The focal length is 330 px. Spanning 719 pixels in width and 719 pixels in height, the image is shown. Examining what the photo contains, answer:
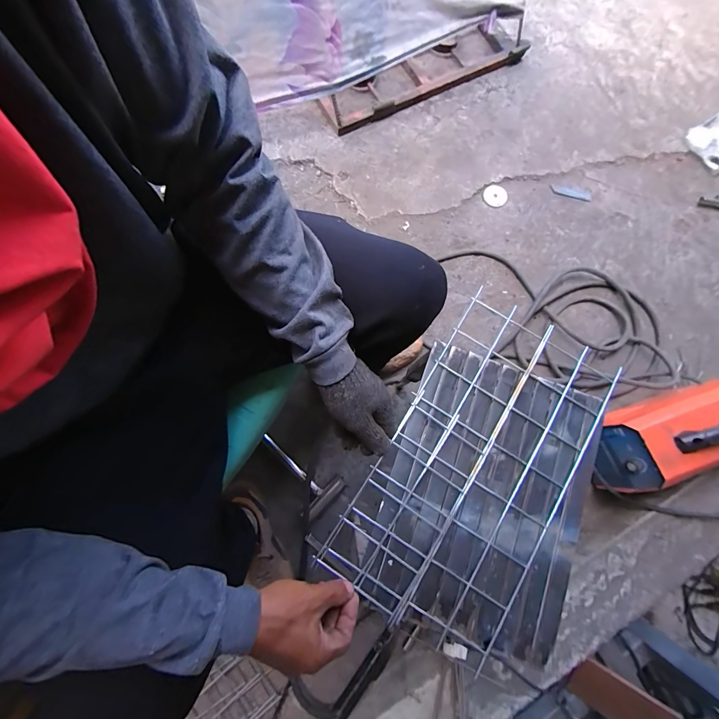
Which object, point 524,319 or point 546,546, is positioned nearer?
point 546,546

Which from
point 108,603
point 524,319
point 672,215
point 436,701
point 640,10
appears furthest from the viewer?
point 640,10

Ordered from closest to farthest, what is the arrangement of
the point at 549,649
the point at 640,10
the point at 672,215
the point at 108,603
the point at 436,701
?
the point at 108,603 → the point at 549,649 → the point at 436,701 → the point at 672,215 → the point at 640,10

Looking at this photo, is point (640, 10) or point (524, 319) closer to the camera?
point (524, 319)

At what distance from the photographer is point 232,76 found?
25.8 centimetres

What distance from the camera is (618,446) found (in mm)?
699

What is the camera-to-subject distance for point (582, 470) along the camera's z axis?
0.437m

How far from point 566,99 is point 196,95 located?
1.288 m

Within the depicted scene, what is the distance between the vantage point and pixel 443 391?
17.78 inches

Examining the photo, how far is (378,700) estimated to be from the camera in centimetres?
65.1

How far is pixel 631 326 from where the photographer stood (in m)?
0.877

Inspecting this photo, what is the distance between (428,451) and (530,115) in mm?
1160

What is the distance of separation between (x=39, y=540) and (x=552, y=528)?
539 mm

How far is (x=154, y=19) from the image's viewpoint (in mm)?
187

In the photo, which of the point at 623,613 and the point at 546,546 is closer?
the point at 546,546

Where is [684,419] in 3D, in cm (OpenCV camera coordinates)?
(63.9, 11.9, 65.0)

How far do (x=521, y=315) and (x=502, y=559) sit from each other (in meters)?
0.654

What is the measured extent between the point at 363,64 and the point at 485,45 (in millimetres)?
497

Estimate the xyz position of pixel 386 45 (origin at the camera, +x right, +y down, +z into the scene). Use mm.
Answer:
(74, -849, 893)

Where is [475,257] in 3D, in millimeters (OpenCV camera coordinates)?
(325, -285, 926)

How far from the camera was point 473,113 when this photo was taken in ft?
3.340

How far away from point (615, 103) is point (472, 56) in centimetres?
47.8

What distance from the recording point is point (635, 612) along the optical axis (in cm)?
67.6
